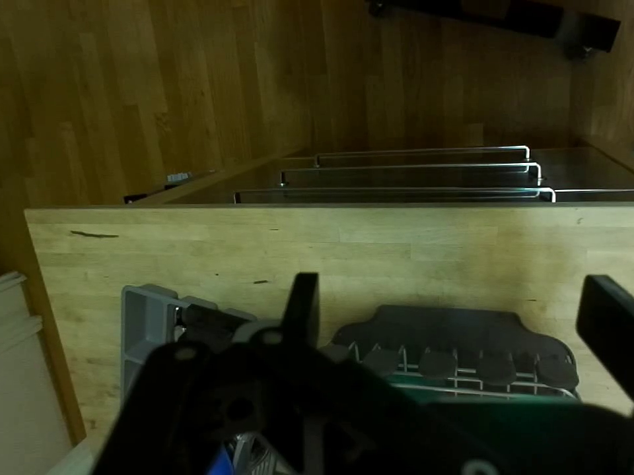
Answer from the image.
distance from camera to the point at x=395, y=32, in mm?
Approx. 1407 mm
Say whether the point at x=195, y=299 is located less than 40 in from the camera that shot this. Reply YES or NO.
YES
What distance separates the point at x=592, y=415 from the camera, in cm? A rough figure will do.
Approx. 9 cm
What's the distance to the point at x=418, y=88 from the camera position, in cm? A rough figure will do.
Approx. 143 cm
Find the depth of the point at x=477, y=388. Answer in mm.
Approx. 499 mm
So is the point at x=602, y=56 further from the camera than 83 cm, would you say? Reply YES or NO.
YES
